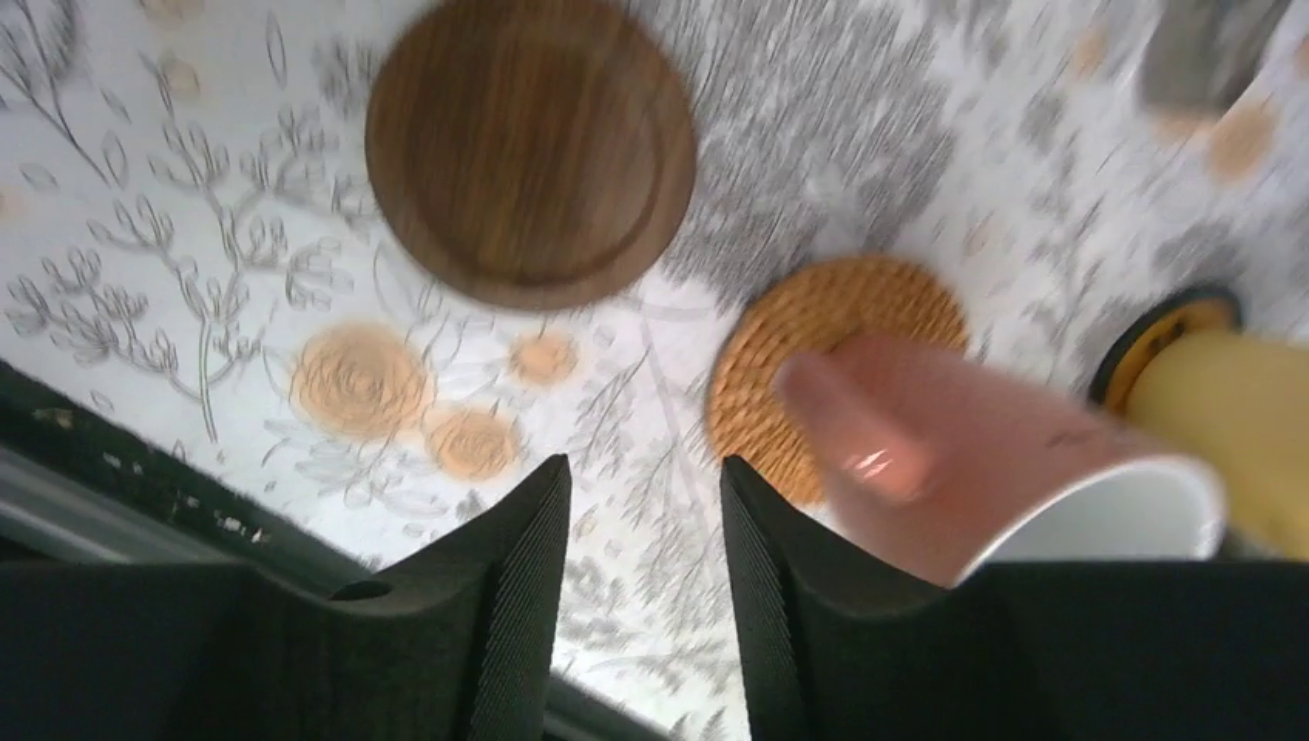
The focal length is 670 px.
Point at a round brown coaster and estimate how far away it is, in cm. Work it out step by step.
Pixel: (530, 138)
Edges: (366, 155), (695, 155)
Apparent size = 695 - 366 = 329 px
Physical size ≈ 9.0 cm
Distance from the camera = focal length * physical size / apparent size = 670 * 9.0 / 329 = 18.3 cm
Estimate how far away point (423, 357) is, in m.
0.205
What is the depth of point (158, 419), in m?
0.191
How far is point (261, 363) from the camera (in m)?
0.192
